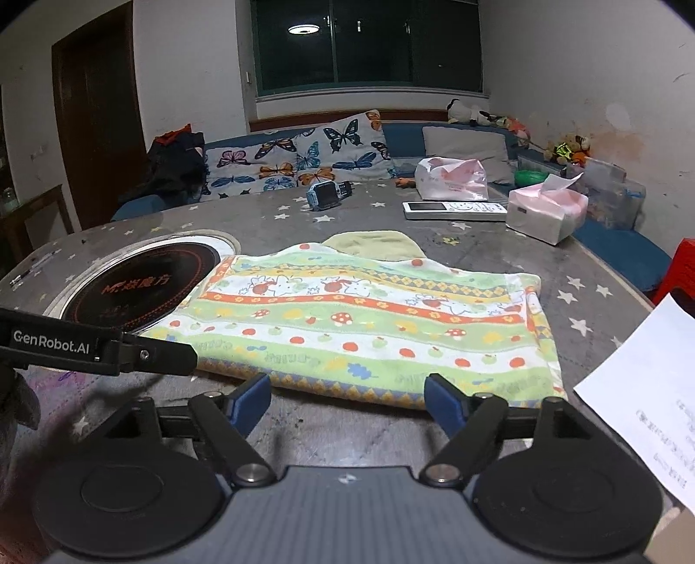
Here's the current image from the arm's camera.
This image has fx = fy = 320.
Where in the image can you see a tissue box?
(547, 213)

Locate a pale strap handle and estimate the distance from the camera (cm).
I can't find the pale strap handle in this picture.

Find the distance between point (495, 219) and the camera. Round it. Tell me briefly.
Estimated at 43 centimeters.

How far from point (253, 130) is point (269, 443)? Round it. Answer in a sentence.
I'd say 239 centimeters.

